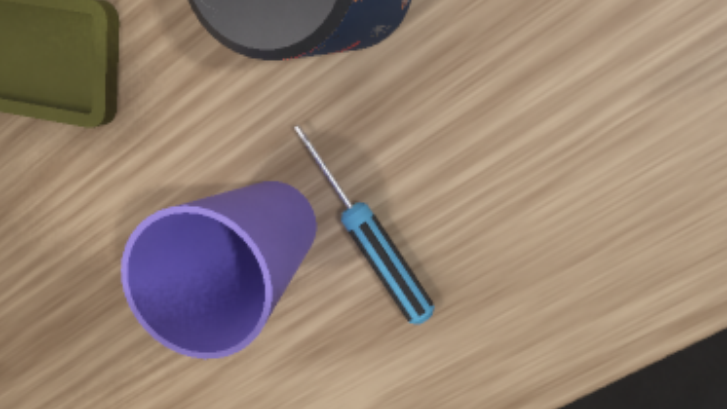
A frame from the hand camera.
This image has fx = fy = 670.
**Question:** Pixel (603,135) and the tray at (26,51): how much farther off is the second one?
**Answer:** 0.062m, approximately.

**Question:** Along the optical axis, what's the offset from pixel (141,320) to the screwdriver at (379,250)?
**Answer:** Roughly 0.050m.

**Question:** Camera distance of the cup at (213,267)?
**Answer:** The cup at (213,267) sits about 0.364m away.

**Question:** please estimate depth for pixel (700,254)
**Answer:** The camera is 0.339m from pixel (700,254).

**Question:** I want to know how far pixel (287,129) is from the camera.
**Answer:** 0.375m, roughly.

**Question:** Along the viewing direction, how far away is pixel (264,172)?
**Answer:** Close to 0.385m.

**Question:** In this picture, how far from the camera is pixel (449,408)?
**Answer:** The camera is 0.394m from pixel (449,408).

